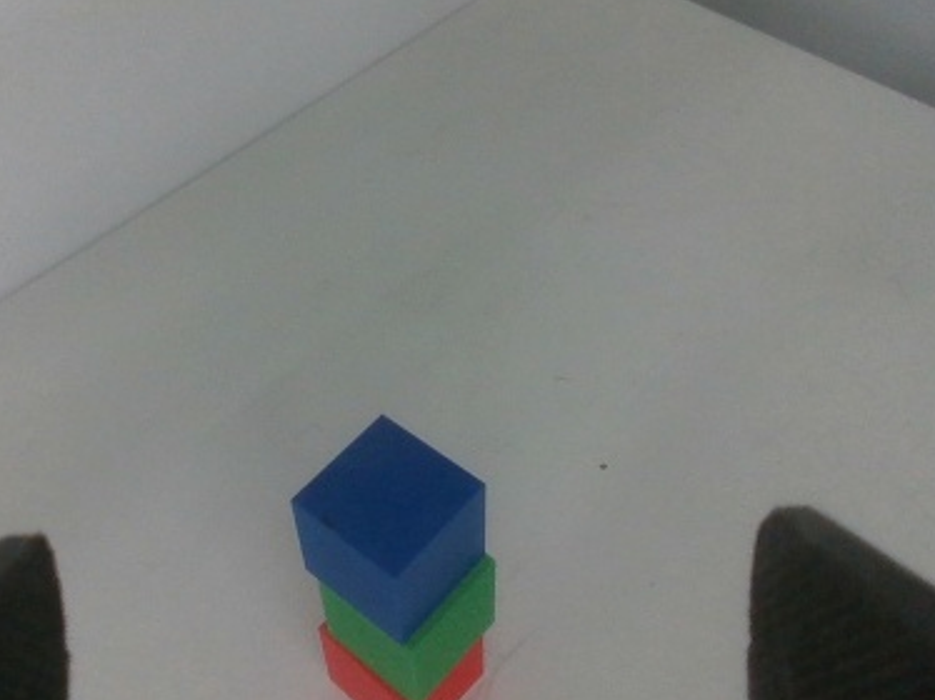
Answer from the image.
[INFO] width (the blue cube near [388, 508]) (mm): 65
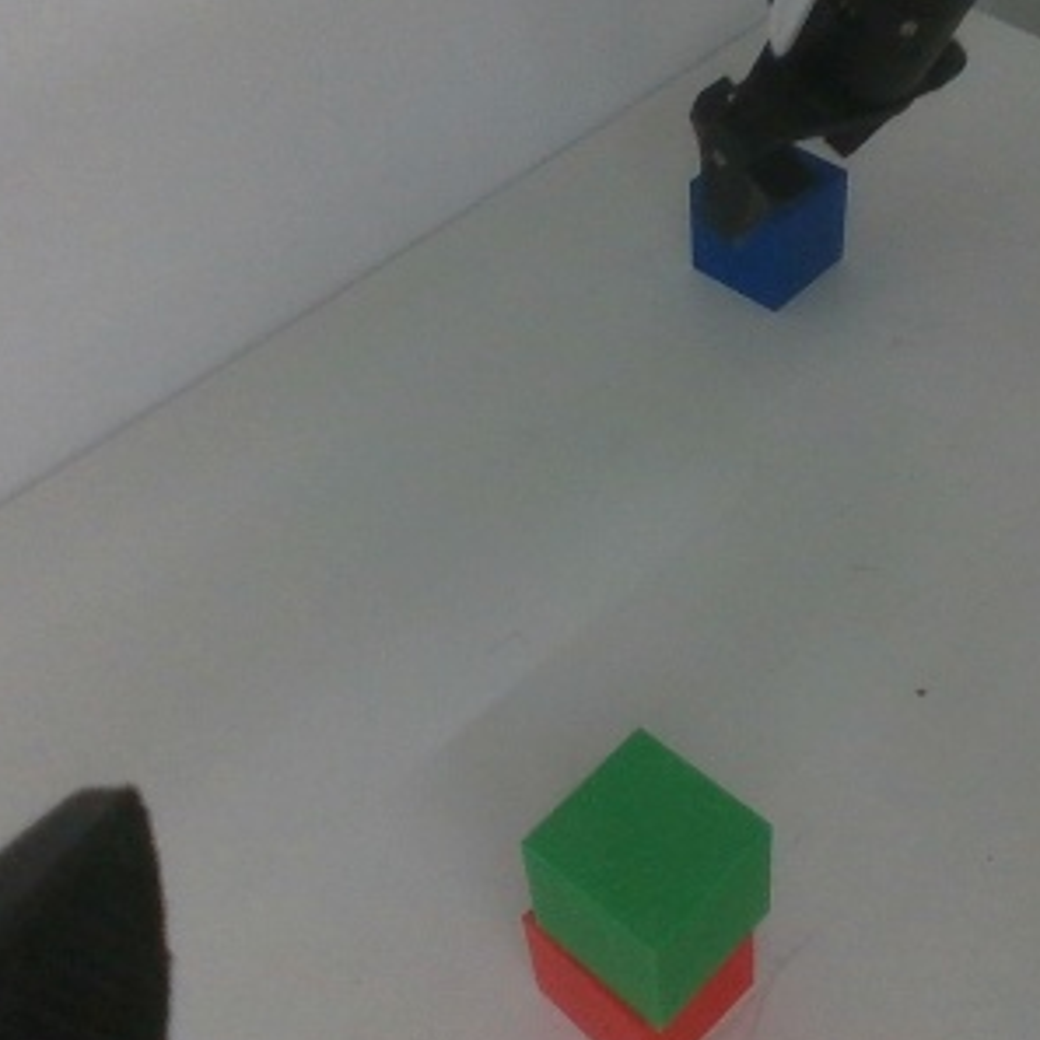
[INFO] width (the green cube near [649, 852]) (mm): 65
